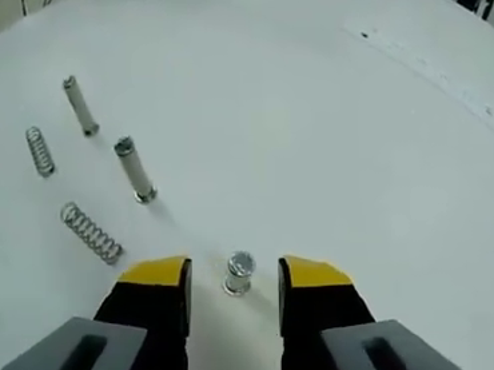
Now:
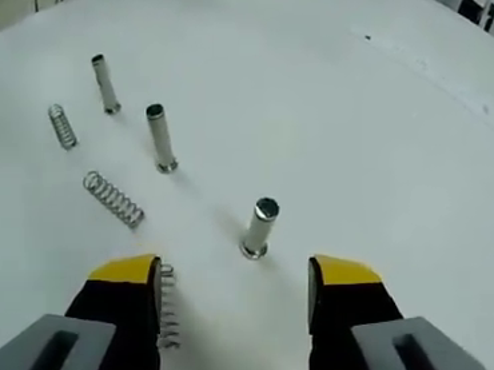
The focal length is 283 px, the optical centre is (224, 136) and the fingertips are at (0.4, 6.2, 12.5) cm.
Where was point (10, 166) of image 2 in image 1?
out of view
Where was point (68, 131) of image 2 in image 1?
[46, 156]
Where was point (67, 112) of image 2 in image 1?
[45, 135]
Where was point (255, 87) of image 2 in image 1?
[243, 99]
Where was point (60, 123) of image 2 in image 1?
[38, 147]
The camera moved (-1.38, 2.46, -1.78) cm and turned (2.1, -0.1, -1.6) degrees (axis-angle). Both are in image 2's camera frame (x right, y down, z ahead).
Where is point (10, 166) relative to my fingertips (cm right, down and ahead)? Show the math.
Match in image 1: out of view, so can't triangulate
Depth ≈ 20.2 cm
Right of the camera ≈ -19.5 cm
Down from the camera ≈ 2.7 cm
Offset = (right, down, depth) − fingertips = (-19.5, 2.7, 20.2) − (0.4, 6.2, 12.5) = (-19.9, -3.5, 7.7) cm
Would the fingertips close on that exact spot? no
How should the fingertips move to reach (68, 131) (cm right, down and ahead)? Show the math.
Match in image 1: (46, 156)
Lens distortion: too large to triangulate
Depth ≈ 22.3 cm
Right of the camera ≈ -13.7 cm
Down from the camera ≈ -0.4 cm
Offset = (right, down, depth) − fingertips = (-13.7, -0.4, 22.3) − (0.4, 6.2, 12.5) = (-14.1, -6.6, 9.8) cm
Would the fingertips close on that exact spot? no
